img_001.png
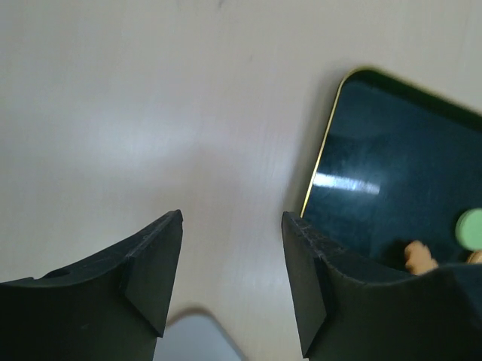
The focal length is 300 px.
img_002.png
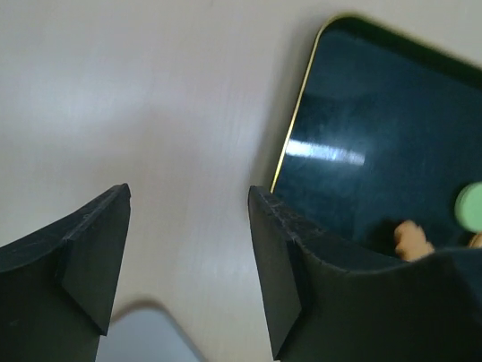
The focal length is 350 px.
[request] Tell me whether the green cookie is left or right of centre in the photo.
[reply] Right.
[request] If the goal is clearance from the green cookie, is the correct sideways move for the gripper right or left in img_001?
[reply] Left.
